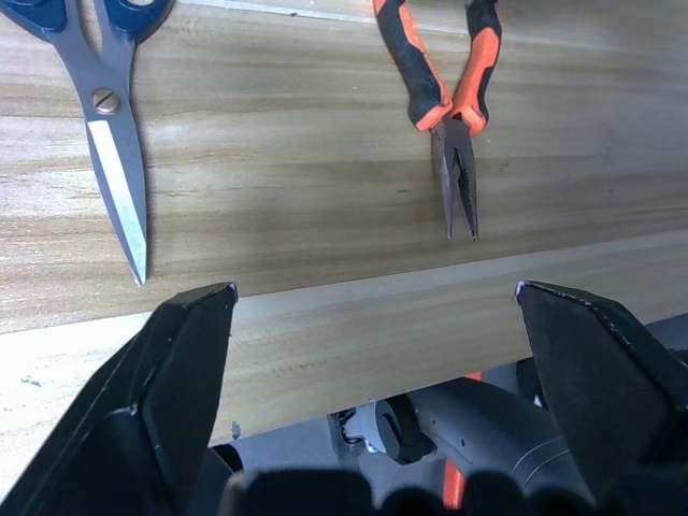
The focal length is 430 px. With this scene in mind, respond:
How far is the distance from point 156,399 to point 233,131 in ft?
0.47

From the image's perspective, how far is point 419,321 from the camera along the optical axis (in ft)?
0.66

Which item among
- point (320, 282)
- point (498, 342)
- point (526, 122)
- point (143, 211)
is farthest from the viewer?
point (526, 122)

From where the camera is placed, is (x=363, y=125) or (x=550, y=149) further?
(x=550, y=149)

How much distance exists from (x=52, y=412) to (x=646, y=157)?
353 mm

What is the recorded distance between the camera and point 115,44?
0.560 ft

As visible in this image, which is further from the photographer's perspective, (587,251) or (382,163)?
(587,251)

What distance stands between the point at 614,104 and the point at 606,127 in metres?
0.02

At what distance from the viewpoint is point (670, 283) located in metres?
0.26

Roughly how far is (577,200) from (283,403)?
0.665ft

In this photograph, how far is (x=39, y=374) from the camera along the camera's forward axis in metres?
0.15

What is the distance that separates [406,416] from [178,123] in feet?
1.33

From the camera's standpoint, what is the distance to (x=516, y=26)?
0.26 metres

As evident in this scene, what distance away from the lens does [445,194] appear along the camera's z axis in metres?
0.22

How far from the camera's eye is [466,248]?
216 millimetres

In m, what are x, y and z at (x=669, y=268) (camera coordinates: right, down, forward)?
(0.206, 0.005, 0.266)

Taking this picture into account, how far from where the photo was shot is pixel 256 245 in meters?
0.18

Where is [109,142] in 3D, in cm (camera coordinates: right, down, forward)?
(-8.9, -4.5, 15.9)

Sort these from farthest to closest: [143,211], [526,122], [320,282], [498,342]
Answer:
[526,122] → [498,342] → [320,282] → [143,211]

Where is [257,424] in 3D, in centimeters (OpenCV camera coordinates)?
(-3.5, 6.5, 16.9)

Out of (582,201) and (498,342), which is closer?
(498,342)

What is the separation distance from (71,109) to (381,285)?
0.479 feet

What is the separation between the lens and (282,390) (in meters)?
0.17
